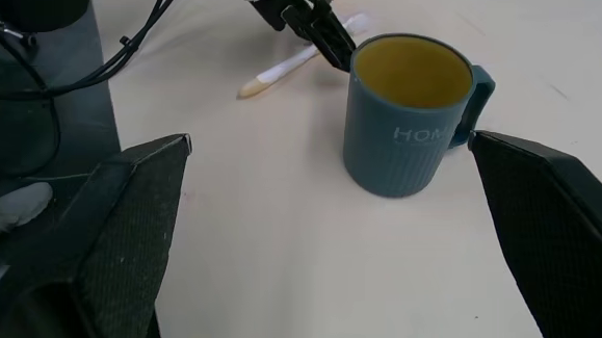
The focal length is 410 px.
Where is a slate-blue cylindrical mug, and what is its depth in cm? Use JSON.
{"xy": [422, 115], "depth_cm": 22.5}
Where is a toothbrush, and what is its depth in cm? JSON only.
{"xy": [356, 24], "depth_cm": 44.3}
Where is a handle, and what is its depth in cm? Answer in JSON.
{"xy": [485, 84], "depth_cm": 27.4}
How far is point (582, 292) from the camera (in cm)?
6.3
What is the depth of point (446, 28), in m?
0.450
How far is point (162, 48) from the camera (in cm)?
42.2
